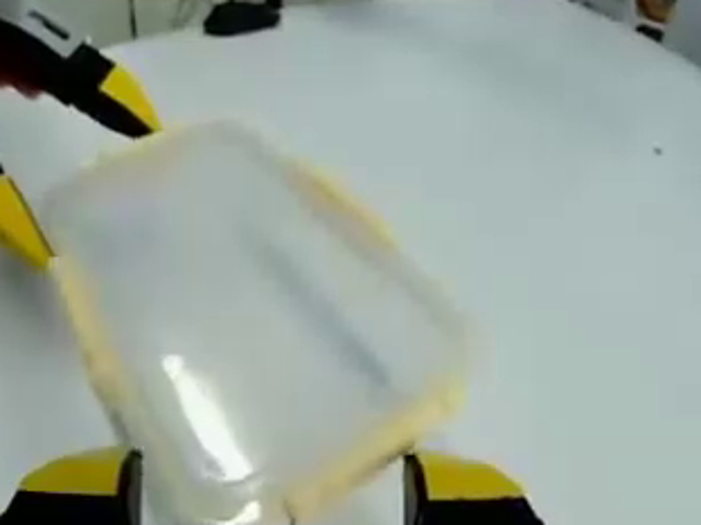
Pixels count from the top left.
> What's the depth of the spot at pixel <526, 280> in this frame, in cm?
About 26cm.
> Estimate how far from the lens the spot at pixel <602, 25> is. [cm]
About 80cm from the camera.
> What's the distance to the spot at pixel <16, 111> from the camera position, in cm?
Looks like 37cm.
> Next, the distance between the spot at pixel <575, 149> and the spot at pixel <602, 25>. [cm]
~65cm
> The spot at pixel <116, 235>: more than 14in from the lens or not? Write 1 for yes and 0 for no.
0
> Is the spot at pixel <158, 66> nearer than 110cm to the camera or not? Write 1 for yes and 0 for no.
1
